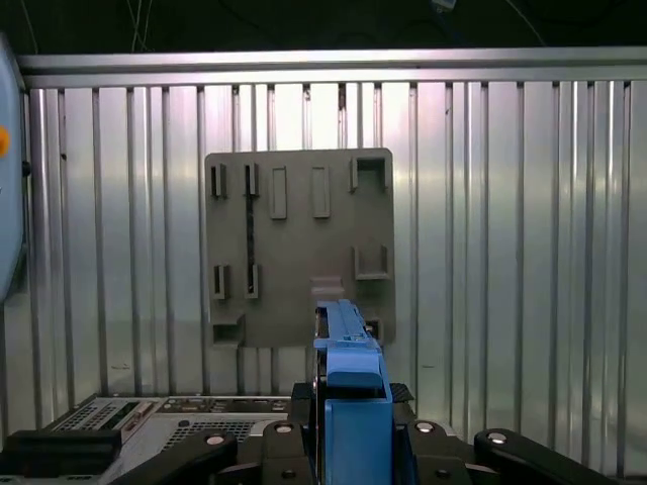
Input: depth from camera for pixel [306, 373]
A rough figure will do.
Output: 46 centimetres.
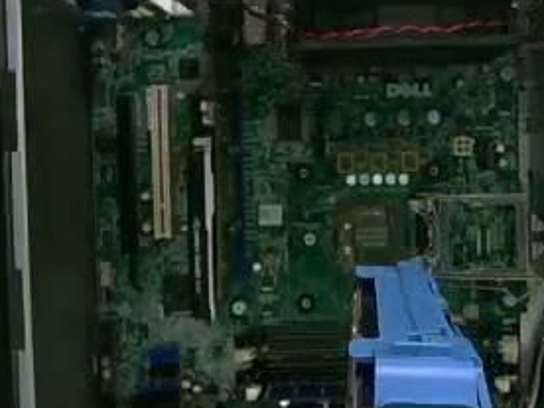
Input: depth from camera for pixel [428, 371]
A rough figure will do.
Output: 14 centimetres.
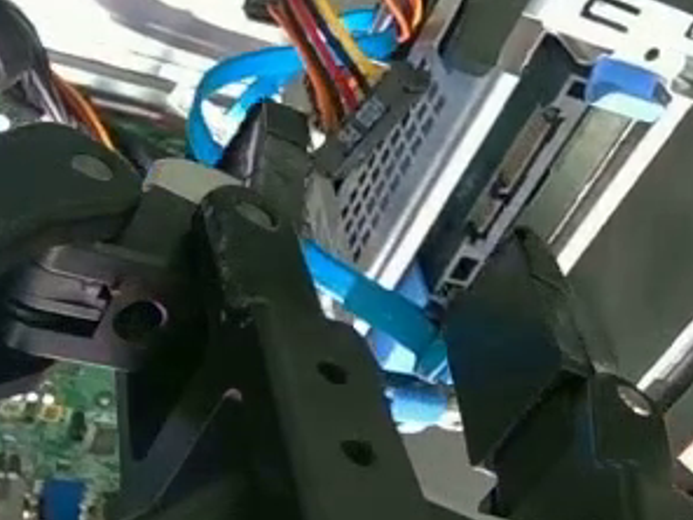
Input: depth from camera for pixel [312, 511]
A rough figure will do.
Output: 7 centimetres.
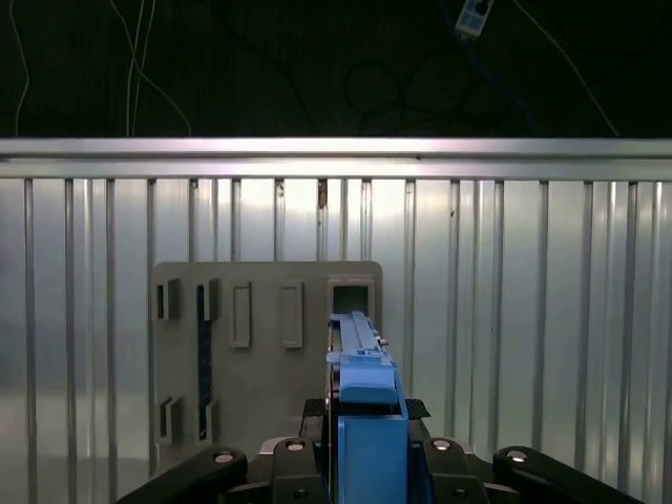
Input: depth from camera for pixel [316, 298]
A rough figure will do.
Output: 37 centimetres.
